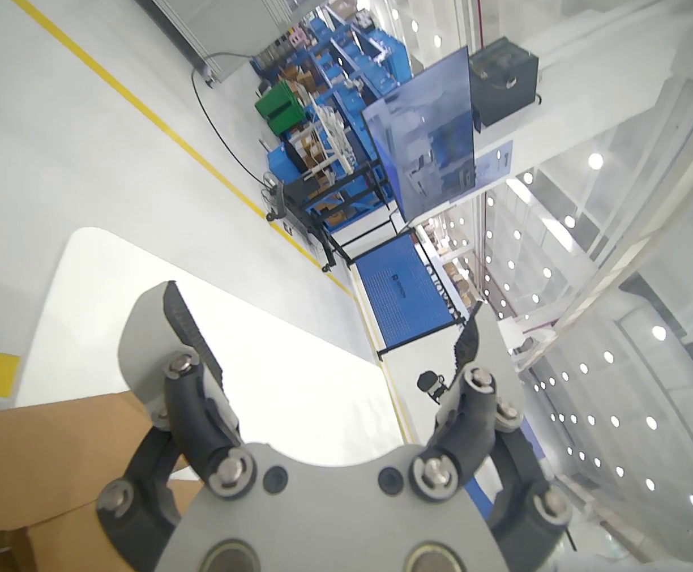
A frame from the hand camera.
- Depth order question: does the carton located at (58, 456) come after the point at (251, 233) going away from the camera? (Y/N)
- N
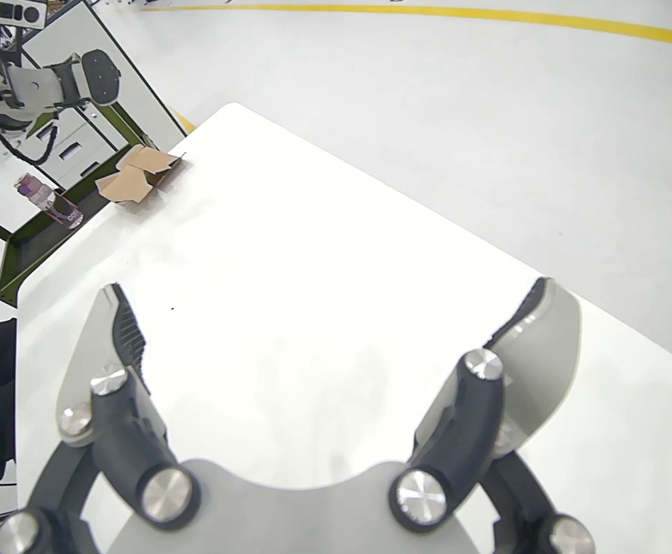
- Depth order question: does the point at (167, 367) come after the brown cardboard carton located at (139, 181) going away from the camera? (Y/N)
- N
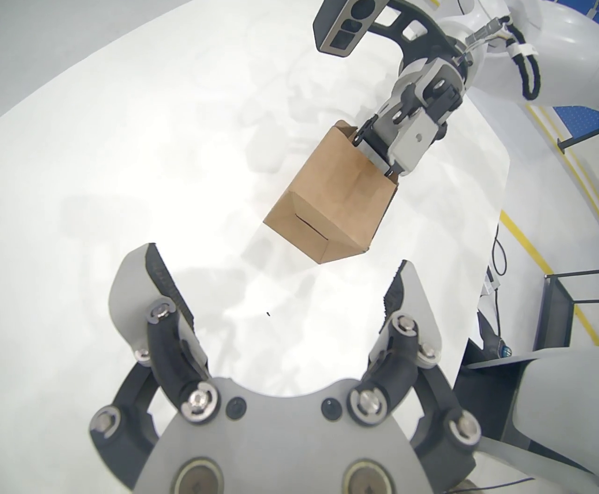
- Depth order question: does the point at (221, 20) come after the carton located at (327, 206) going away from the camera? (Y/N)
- Y
